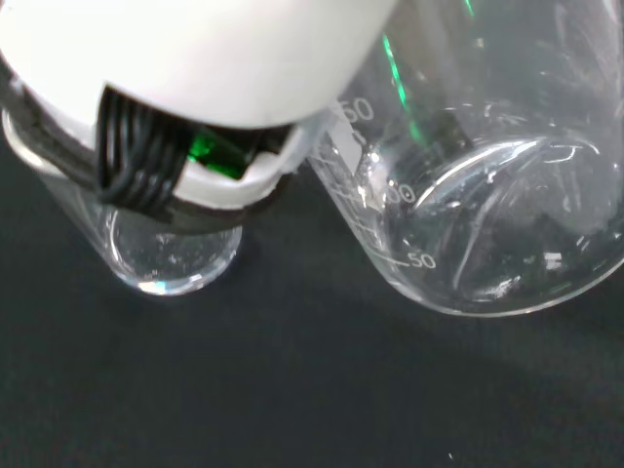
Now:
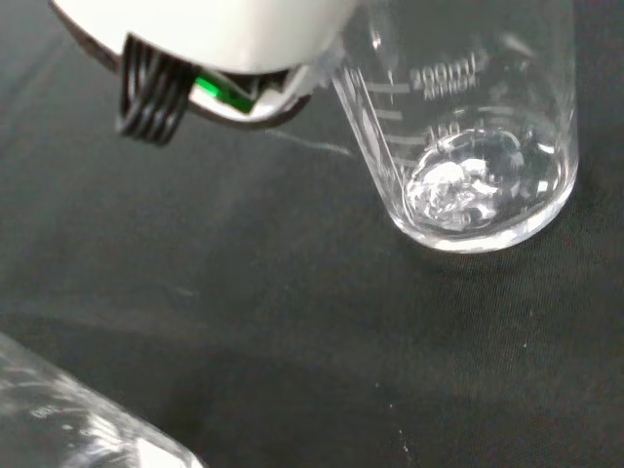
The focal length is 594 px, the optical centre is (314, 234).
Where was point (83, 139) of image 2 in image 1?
out of view
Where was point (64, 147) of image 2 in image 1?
out of view
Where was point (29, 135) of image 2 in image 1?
out of view
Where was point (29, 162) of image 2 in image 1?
out of view
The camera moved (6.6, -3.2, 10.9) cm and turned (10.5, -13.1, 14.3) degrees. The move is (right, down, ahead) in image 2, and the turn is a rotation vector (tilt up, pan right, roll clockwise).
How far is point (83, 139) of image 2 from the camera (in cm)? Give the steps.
In image 1: out of view, so can't triangulate
Depth ≈ 33.4 cm
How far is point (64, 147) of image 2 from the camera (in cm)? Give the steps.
In image 1: out of view, so can't triangulate
Depth ≈ 33.6 cm
